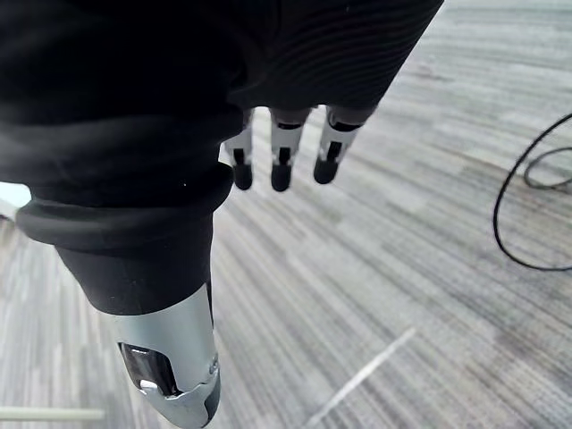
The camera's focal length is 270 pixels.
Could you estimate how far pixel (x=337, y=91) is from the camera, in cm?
8.8cm
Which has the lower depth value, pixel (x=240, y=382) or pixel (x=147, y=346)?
pixel (x=147, y=346)
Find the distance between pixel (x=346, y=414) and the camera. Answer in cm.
43.0cm
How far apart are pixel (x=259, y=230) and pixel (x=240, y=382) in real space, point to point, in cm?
36.3cm
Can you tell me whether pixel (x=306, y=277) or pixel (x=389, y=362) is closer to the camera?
pixel (x=389, y=362)
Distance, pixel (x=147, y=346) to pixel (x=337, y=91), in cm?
9.2cm
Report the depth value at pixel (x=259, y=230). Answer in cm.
74.5cm
